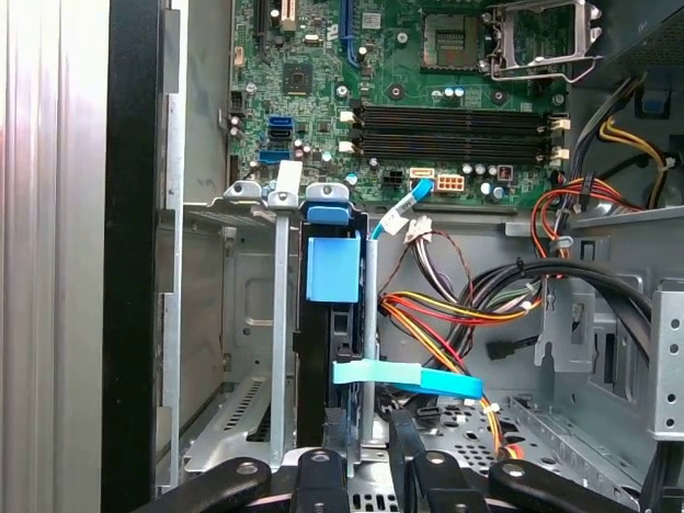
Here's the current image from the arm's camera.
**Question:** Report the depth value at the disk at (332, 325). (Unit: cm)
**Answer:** About 18.0 cm.

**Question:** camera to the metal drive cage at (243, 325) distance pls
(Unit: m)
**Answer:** I'd estimate 0.329 m.

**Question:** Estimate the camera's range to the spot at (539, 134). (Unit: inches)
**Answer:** Its depth is about 12.2 in.

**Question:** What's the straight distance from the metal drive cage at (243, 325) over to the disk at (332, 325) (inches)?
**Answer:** I get 6.6 in.

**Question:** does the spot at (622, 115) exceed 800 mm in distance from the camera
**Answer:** No

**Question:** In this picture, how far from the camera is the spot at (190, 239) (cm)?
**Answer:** Around 24.8 cm.

